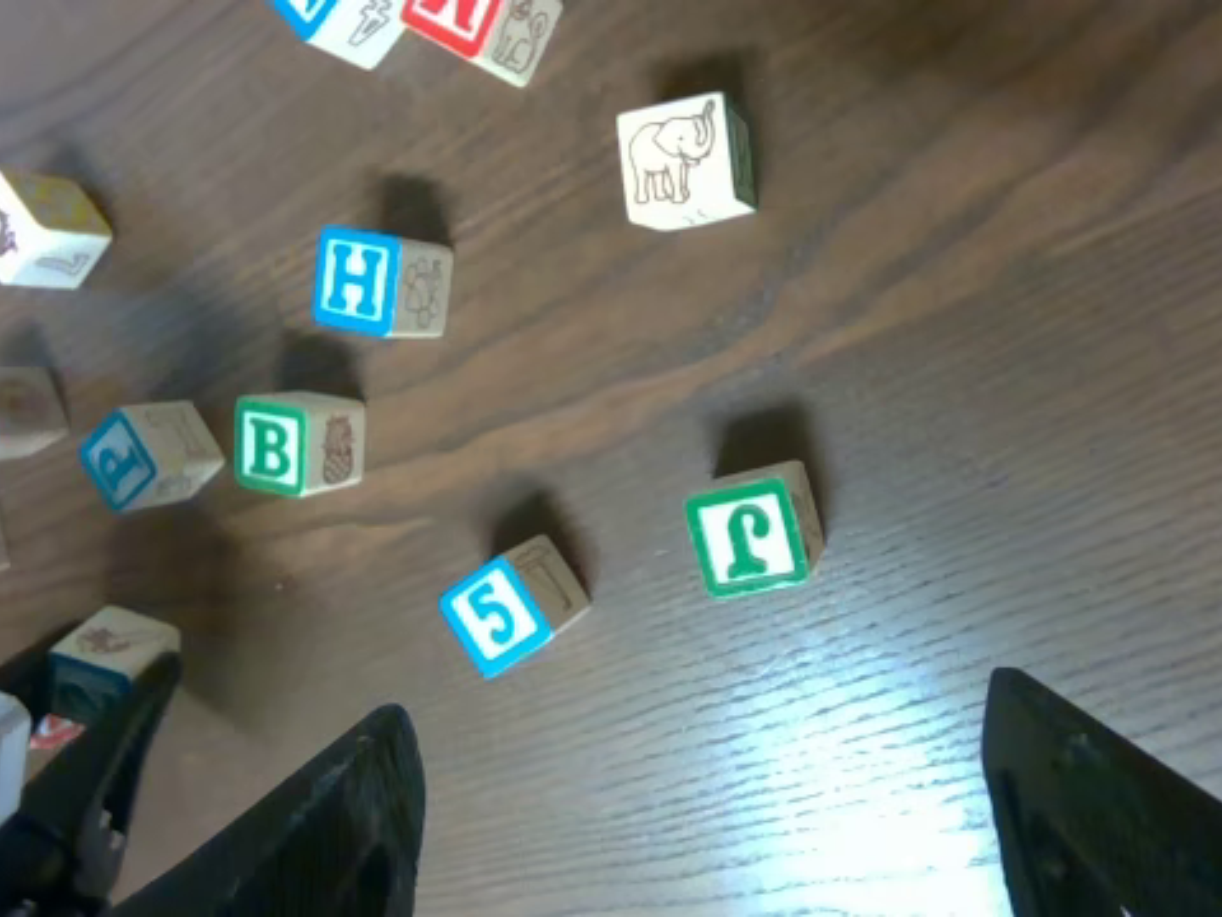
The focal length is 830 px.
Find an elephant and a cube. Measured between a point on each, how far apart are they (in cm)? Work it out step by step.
Elephant: at (673, 141), depth ~ 22.0 cm
Cube: at (752, 518), depth ~ 22.7 cm
Gap across the image ~ 10.3 cm
Depth gap = 22.7 - 22.0 = 0.7 cm
Distance = sqrt(gap across the image**2 + depth gap**2) = sqrt(10.3**2 + 0.7**2) = 10.3 cm
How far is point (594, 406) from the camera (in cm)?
27.0
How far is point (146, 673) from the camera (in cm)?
29.6
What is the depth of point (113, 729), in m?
0.27
